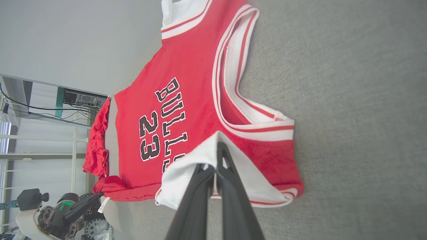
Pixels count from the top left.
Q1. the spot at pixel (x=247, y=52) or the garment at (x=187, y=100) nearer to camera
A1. spot at pixel (x=247, y=52)

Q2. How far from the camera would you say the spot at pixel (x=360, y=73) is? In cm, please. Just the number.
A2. 12.0

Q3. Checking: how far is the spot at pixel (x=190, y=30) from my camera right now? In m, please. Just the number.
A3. 0.256

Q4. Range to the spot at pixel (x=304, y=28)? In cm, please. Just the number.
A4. 15.6

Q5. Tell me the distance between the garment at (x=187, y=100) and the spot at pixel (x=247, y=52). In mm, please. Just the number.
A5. 111

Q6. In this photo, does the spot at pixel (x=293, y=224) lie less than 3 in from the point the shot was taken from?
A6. no

